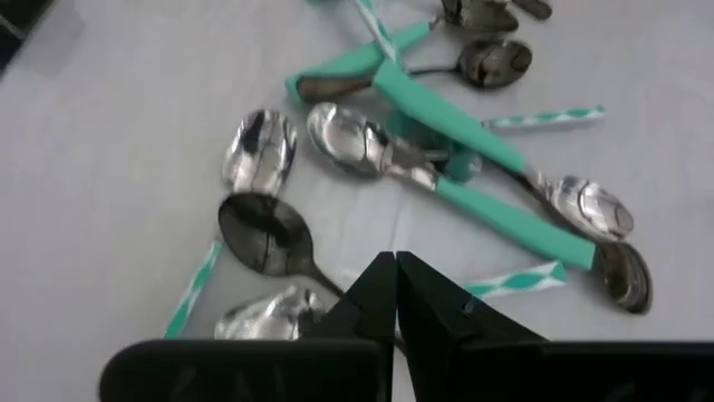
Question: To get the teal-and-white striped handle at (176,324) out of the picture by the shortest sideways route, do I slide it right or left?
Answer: Left

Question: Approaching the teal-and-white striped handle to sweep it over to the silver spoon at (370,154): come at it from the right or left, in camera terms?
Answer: Left

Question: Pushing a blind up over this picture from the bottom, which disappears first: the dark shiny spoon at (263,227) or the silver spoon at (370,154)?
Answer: The dark shiny spoon

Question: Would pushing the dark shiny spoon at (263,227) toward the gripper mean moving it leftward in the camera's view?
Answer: No

